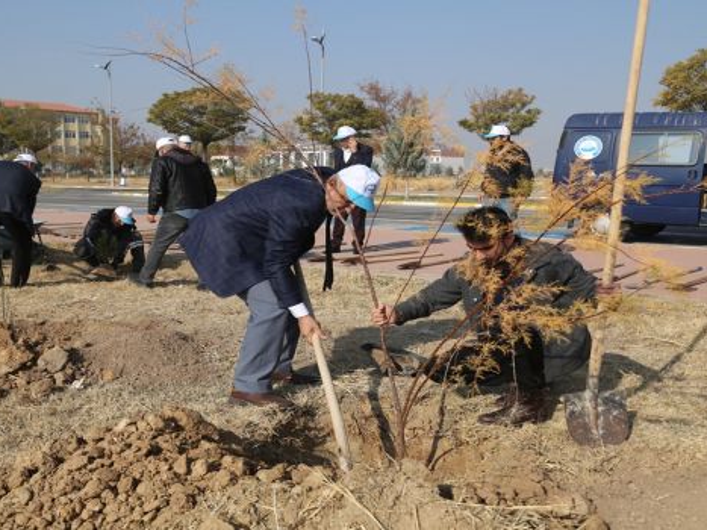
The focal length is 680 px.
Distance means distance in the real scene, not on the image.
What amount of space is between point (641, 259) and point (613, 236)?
17 centimetres

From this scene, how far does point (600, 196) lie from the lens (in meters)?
2.72

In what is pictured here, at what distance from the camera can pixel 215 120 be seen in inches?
135

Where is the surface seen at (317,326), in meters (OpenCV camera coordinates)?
(-0.16, 0.28, 3.09)

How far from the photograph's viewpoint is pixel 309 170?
3.22 metres

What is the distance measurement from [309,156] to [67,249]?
666 cm

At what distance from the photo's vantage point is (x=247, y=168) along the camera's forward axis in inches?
139

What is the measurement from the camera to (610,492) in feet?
9.49

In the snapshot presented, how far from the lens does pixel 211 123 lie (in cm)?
342

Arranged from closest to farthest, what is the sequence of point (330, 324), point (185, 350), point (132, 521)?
point (132, 521) < point (185, 350) < point (330, 324)

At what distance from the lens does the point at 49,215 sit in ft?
51.4

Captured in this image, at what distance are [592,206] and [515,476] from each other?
3.94 feet

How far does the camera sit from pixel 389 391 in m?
3.96

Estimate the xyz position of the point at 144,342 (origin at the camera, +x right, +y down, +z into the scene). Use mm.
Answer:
(-1344, 502, 4411)

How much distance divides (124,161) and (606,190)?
4760cm

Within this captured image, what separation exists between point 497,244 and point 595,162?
853 cm

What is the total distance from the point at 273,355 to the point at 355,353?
45.5 inches

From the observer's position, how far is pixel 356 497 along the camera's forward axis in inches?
92.4

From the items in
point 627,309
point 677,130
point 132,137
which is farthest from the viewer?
point 132,137

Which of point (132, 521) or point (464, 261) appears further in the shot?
point (464, 261)

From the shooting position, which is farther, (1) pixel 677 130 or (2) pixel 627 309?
(1) pixel 677 130

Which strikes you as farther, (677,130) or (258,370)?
(677,130)

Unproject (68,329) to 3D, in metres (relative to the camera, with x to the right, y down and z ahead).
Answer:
(-2.02, 0.46, 4.87)
